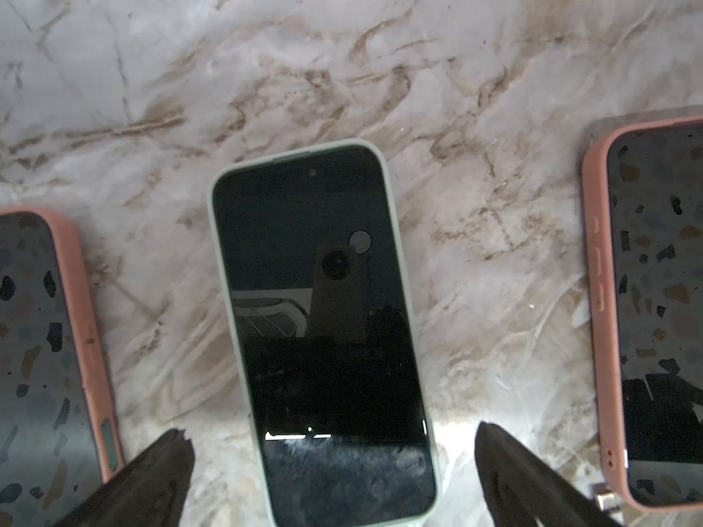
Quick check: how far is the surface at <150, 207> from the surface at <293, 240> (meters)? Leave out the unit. 0.065
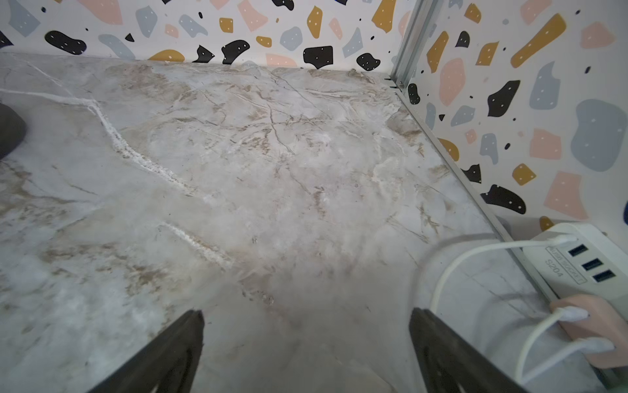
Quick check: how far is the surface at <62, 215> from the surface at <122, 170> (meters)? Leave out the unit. 0.052
